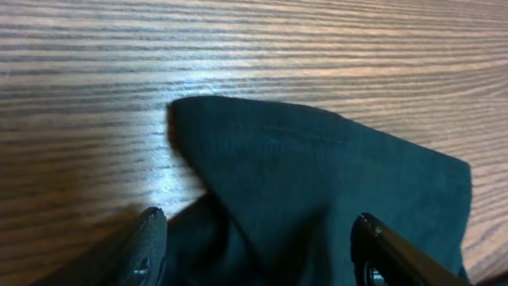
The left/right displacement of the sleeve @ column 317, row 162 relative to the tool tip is 1.0 inches right.
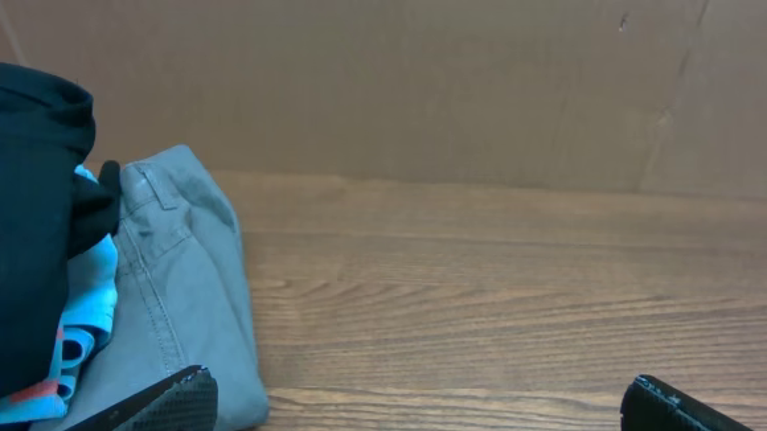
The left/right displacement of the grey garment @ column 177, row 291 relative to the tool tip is 6.1 inches left.
